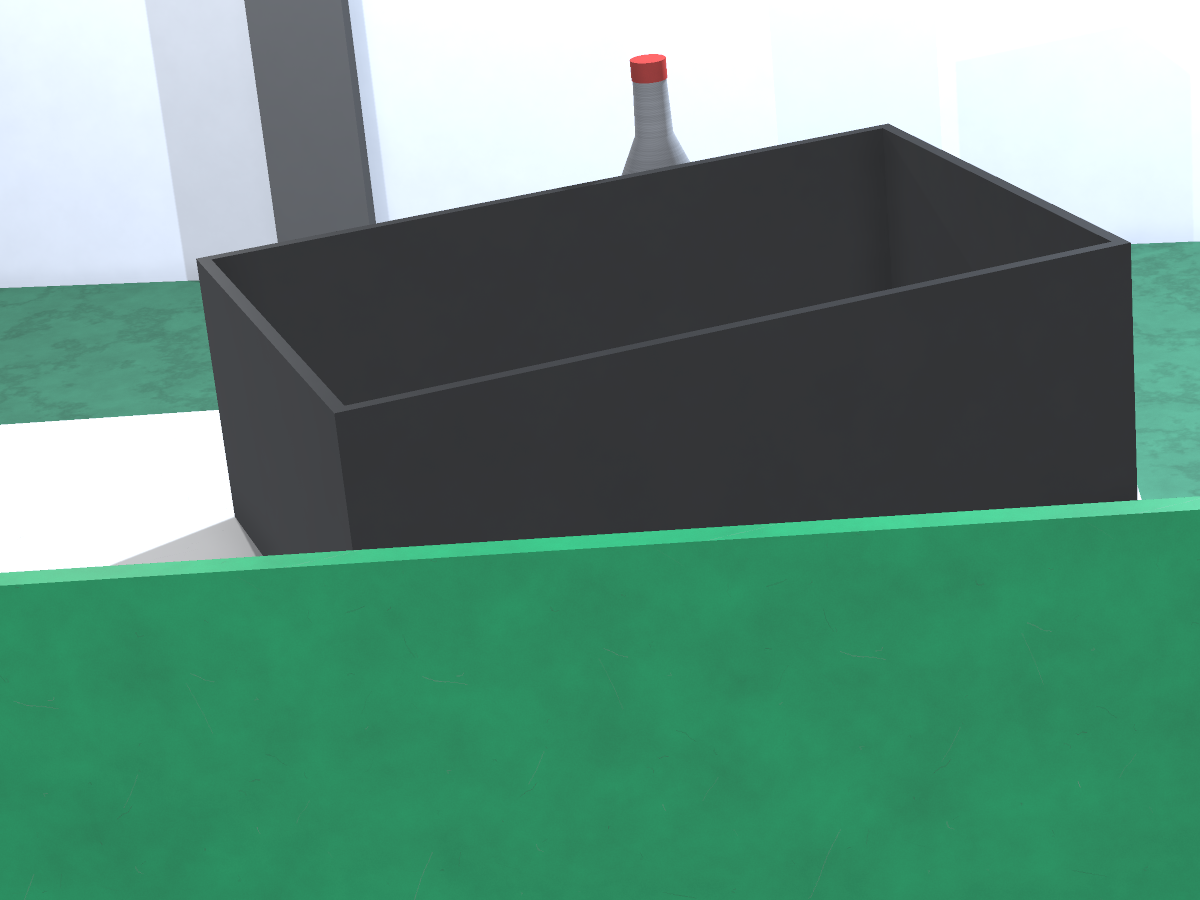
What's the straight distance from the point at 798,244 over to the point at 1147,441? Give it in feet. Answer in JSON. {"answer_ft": 5.2}
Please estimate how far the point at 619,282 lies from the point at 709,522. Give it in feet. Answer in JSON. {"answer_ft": 1.3}
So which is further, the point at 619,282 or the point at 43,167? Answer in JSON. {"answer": "point at 43,167"}
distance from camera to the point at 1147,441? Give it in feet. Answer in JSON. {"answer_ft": 12.8}
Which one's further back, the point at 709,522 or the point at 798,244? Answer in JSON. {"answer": "point at 798,244"}
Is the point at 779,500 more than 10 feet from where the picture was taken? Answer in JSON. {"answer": false}
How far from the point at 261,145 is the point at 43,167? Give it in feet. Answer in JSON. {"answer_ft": 1.3}
